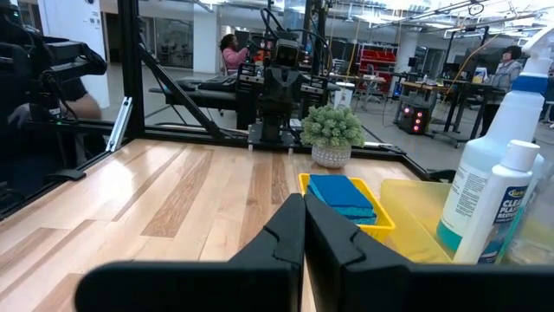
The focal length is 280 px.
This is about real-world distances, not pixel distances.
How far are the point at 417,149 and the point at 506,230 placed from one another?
4291 millimetres

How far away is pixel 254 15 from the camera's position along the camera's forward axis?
445.0 centimetres

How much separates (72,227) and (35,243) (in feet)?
0.138

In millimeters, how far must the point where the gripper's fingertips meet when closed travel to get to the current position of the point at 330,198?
288

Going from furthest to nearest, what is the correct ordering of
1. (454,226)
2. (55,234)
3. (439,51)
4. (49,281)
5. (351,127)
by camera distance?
(439,51)
(351,127)
(454,226)
(55,234)
(49,281)

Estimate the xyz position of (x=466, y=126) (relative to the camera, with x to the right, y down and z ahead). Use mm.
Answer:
(3515, -580, 5162)

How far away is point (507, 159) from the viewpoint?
0.308 metres

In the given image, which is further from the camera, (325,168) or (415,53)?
(415,53)

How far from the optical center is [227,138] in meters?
0.766

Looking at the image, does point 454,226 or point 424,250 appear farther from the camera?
point 454,226

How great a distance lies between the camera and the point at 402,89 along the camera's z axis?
4881mm

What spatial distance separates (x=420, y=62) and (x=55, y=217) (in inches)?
214.36

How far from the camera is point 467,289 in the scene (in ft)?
0.115

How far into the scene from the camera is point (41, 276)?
0.299 meters

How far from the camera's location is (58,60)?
706 mm

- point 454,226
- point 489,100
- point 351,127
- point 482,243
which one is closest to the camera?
point 482,243

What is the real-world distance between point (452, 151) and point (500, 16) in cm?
218.0

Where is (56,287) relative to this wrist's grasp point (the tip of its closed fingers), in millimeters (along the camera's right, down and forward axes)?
(-238, 116, 179)

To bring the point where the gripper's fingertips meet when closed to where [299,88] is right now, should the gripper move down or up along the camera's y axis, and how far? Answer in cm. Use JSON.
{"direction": "up", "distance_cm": 15.6}

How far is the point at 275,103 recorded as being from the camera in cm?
72.1

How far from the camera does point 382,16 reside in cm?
455.3

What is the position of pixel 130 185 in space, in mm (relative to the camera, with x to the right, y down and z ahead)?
(-265, 50, 509)

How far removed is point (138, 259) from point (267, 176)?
0.320 m

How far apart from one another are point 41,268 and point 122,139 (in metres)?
0.429

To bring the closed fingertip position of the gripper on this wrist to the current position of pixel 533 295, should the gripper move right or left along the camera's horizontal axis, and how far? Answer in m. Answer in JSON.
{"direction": "right", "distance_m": 0.022}

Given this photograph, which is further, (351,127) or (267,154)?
(267,154)

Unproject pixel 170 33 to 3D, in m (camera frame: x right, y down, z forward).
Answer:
(-1.669, -1.969, 4.444)
